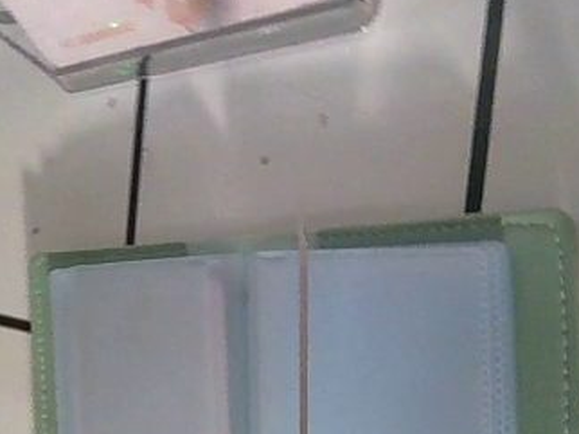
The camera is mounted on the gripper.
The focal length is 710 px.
> How far from the camera would you say the open card holder located at <430, 388> is, in cm? Leave out the unit.
14.7
> How much is the distance from the open card holder located at <430, 388> to the spot at <27, 429>, in cm? Leave out the unit.
14.6
> Of the two, the spot at <27, 429> and the spot at <450, 89>, which is closest to the camera?
spot at <450, 89>
> Distance of the spot at <290, 134> from the lens, in cm? Leave out the unit.
18.2
> closer one? the spot at <281, 144> / the spot at <466, 162>
spot at <466, 162>
> Let me check the distance from the spot at <450, 89> to the spot at <466, 337>. [cm] Leave out the unit.
5.5
